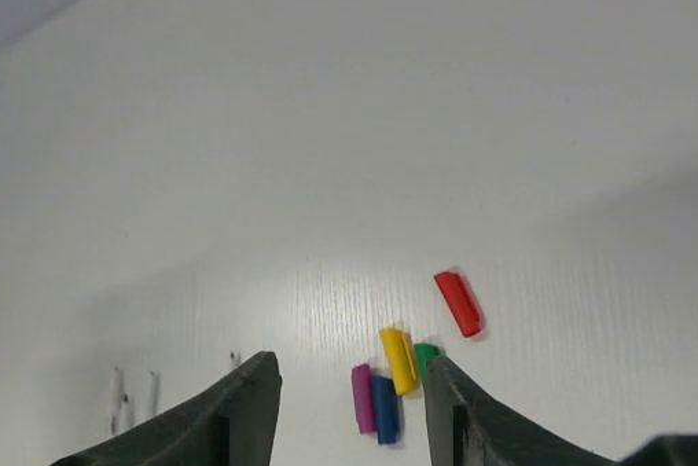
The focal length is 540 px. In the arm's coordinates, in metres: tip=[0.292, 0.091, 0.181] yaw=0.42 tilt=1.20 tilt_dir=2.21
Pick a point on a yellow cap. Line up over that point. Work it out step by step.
Yellow cap: at (396, 341)
Where the gripper would land: (519, 401)
Error right in the picture ≈ -0.069 m
Error up in the picture ≈ 0.037 m
Picture right, in the arm's axes = (cos(yaw), sin(yaw)) = (cos(0.42), sin(0.42)) = (0.913, 0.408)
Picture up, in the arm's axes = (-sin(yaw), cos(yaw)) = (-0.408, 0.913)
Move = error right × picture right + error up × picture up = -0.069 × (0.913, 0.408) + 0.037 × (-0.408, 0.913) = (-0.078, 0.006) m
Goal = tip + move = (0.292, 0.091) + (-0.078, 0.006) = (0.214, 0.097) m
Distance to move = √((-0.078)² + 0.006²) = 0.078 m
Lined up before the move (within 0.02 m)? 0.078 ≥ 0.02, so no
